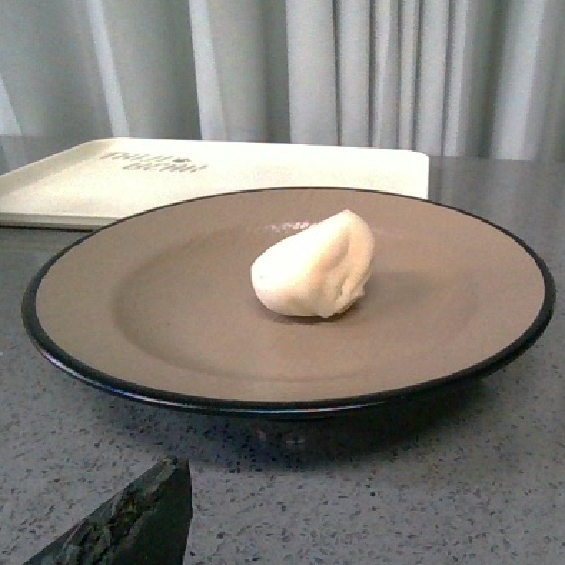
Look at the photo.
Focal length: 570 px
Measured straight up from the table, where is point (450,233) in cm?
4.5
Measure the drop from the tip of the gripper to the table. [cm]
7.6
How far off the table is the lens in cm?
14.6
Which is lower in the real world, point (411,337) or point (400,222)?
point (411,337)
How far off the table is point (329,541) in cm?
0.0
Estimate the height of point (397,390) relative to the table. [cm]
4.9
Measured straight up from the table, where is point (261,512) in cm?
0.0
